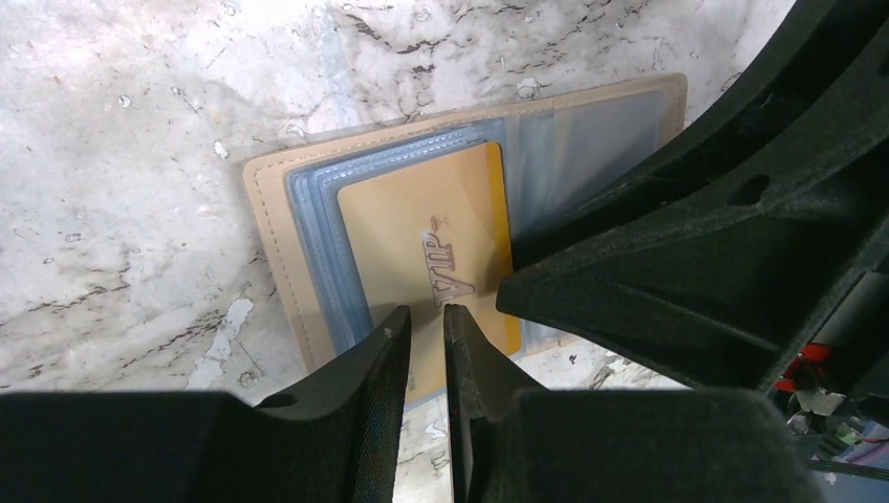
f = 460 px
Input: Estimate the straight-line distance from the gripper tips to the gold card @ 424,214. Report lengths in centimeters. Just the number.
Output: 3.2
